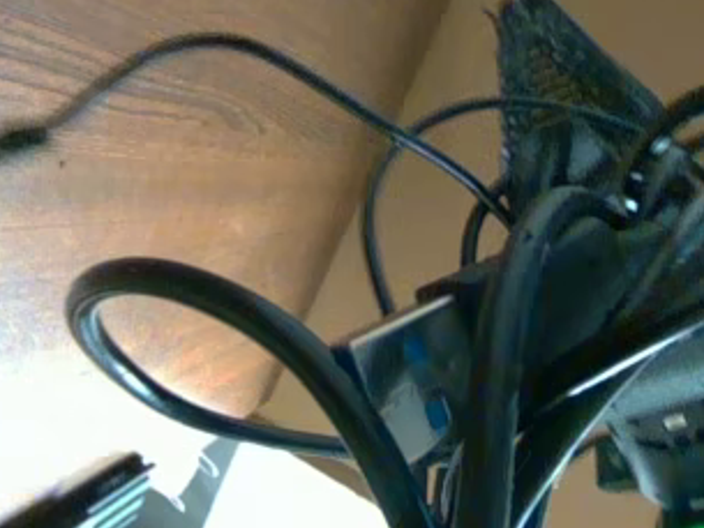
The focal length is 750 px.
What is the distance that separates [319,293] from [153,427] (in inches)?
13.68

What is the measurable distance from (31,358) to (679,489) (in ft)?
1.260

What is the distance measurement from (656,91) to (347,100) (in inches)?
15.29

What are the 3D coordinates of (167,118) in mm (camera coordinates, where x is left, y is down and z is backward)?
(111, -90, -492)

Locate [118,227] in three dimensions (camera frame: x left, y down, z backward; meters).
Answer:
(0.144, -0.023, -0.504)

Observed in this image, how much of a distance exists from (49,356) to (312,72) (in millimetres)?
309

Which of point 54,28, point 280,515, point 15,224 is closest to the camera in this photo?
point 54,28

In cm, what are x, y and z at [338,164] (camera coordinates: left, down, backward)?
(1.2, -10.8, -83.5)

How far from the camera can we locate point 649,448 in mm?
275

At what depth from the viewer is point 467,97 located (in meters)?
0.935

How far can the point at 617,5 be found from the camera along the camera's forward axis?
0.878 metres

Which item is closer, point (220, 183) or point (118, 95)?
point (118, 95)

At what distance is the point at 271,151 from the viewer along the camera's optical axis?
659 mm

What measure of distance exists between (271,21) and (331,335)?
1.758 feet

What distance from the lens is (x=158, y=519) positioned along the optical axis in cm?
294.6

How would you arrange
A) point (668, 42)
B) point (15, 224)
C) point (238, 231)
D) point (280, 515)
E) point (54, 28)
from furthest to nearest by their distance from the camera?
point (280, 515), point (668, 42), point (238, 231), point (15, 224), point (54, 28)

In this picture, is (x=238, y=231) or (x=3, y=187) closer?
(x=3, y=187)

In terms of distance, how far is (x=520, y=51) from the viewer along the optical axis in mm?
243

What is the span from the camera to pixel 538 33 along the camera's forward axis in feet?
0.784

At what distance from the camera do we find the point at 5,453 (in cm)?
51.5

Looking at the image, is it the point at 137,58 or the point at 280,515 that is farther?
the point at 280,515

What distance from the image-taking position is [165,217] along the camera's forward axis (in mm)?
552

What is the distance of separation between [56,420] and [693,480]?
1.419 ft
